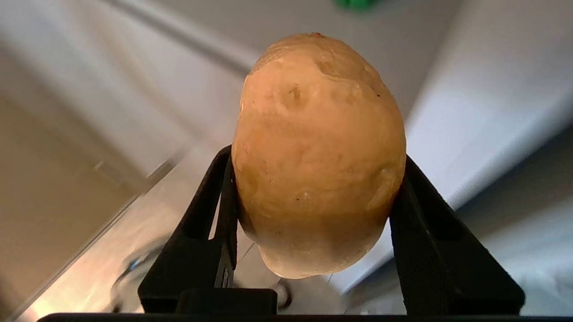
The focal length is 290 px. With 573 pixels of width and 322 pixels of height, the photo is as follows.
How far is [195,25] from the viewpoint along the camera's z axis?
1.013 ft

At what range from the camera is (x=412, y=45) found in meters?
0.267

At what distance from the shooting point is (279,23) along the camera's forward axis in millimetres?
296

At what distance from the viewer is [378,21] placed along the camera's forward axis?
285mm

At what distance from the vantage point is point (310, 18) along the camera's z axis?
11.66 inches

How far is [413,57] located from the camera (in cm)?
26.0

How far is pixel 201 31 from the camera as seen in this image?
11.97 inches

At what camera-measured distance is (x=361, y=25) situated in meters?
0.285

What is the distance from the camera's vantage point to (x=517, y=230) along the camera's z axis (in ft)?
0.659
